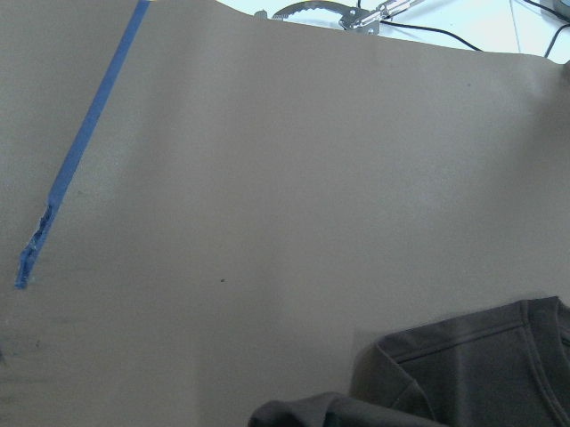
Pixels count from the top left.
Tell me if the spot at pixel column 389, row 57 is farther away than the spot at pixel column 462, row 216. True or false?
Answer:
true
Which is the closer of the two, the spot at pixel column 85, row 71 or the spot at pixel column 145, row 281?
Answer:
the spot at pixel column 145, row 281
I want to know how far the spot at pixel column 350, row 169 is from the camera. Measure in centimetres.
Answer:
about 29.1 centimeters
